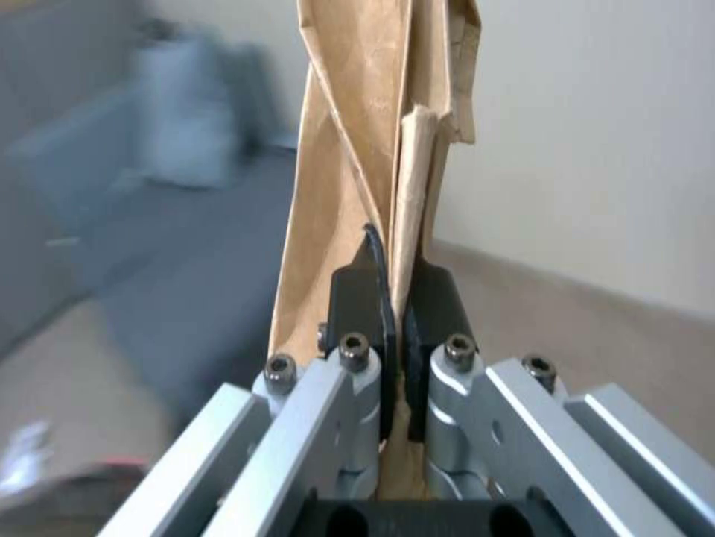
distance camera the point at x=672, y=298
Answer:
0.82m
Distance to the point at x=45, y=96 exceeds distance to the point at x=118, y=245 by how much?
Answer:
0.28m
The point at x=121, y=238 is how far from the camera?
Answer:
1.30m
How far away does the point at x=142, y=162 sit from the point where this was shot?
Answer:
1.70m
